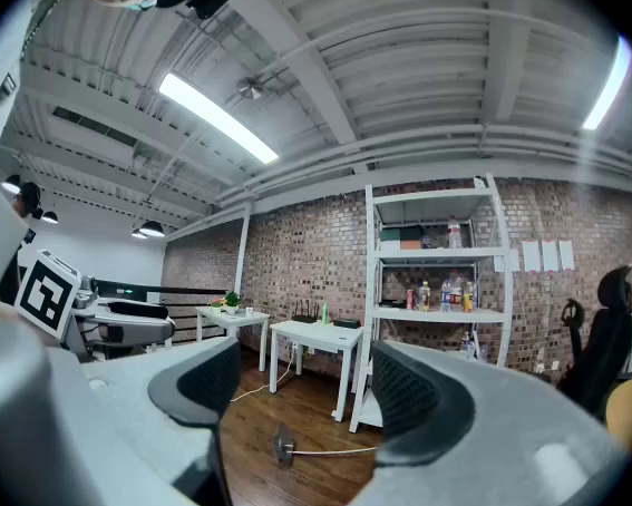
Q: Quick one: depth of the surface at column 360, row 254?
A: 6.2 ft.
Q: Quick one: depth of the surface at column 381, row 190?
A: 6.3 ft.
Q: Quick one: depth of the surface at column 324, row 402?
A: 4.4 ft.
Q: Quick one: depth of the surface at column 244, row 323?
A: 5.3 ft.
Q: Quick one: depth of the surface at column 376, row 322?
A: 5.2 ft.
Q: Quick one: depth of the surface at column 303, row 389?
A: 5.0 ft.
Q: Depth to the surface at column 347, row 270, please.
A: 6.3 ft.
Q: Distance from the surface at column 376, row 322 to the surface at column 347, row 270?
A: 2.1 ft.
